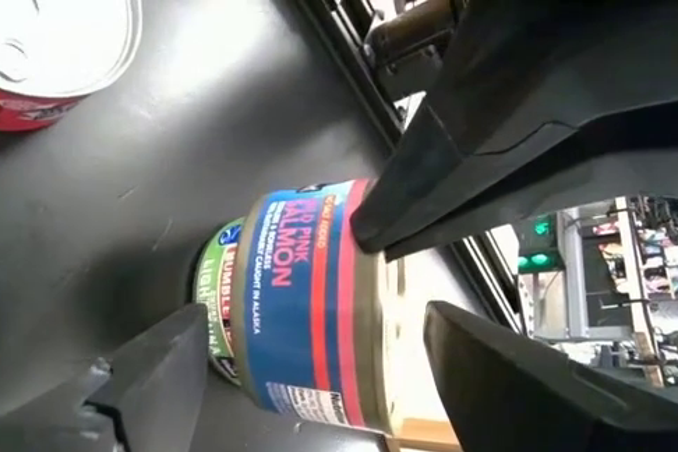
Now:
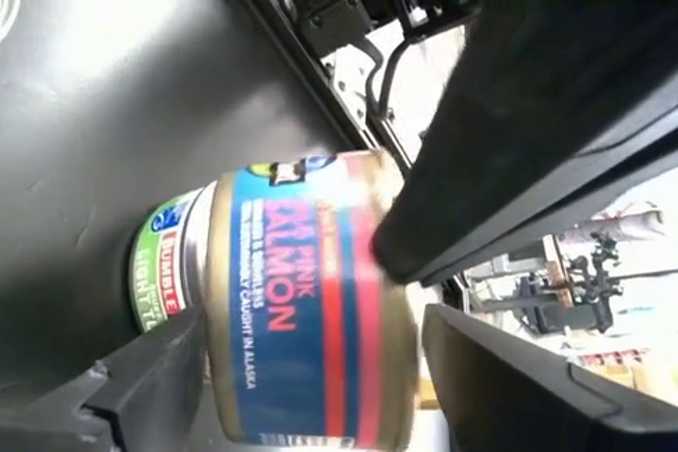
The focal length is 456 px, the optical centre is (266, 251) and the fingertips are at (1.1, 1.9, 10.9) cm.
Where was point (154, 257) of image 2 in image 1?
[217, 267]
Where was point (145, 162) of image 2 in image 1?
[220, 184]
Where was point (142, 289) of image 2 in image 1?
[204, 294]
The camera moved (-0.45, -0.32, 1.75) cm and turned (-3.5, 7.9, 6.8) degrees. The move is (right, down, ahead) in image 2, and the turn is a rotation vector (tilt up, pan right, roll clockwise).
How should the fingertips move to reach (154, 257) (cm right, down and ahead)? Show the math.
In image 1: (217, 267)
Lens distortion: small
Corrected for the turn = (217, 267) rotated by (3.5, -7.9, -6.8) degrees = (153, 249)
Disparity in y = 249 − 257 = -8 px, too small to triangulate
Depth by eye ≈ 16.5 cm
Right of the camera = (x − centre x) × depth ÷ focal length = (154 − 266) × 16.5 ÷ 456 = -4.1 cm
Down from the camera = (y − centre y) × depth ÷ focal length = (257 − 251) × 16.5 ÷ 456 = 0.2 cm
From the fingertips = (right, down, depth) − fingertips = (-4.1, 0.2, 16.5) − (1.1, 1.9, 10.9) = (-5.2, -1.7, 5.6) cm
If I closed now, would that point be between the fingertips? no
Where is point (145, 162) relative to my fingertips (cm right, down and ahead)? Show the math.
In image 1: (220, 184)
Lens distortion: small
Corrected for the turn = (220, 184) rotated by (3.5, -7.9, -6.8) degrees = (145, 163)
Disparity in y = 163 − 162 = 1 px, too small to triangulate
Depth by eye ≈ 19.8 cm
Right of the camera = (x − centre x) × depth ÷ focal length = (145 − 266) × 19.8 ÷ 456 = -5.3 cm
Down from the camera = (y − centre y) × depth ÷ focal length = (162 − 251) × 19.8 ÷ 456 = -3.9 cm
From the fingertips = (right, down, depth) − fingertips = (-5.3, -3.9, 19.8) − (1.1, 1.9, 10.9) = (-6.4, -5.8, 8.9) cm
If I closed now, would that point be between the fingertips? no
